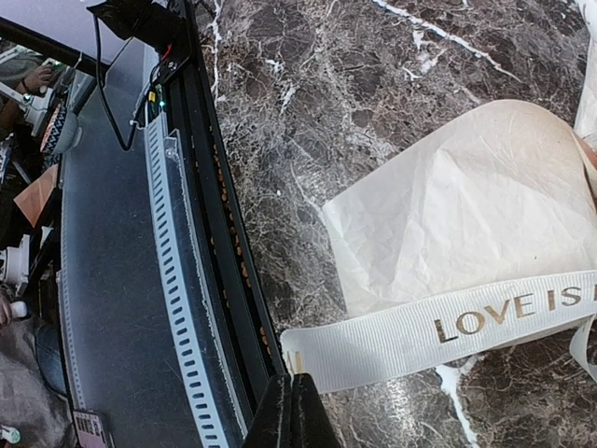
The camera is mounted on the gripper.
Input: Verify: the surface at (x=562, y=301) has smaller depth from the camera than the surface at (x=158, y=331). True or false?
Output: True.
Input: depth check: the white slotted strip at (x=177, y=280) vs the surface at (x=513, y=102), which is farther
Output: The white slotted strip at (x=177, y=280).
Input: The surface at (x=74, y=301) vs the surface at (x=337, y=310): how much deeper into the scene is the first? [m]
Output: 0.269 m.
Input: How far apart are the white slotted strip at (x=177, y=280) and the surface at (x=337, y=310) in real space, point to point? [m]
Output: 0.174 m.
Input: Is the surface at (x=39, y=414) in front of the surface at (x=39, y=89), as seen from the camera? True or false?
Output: True.
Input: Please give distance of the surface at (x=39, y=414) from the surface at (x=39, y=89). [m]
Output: 1.119 m.
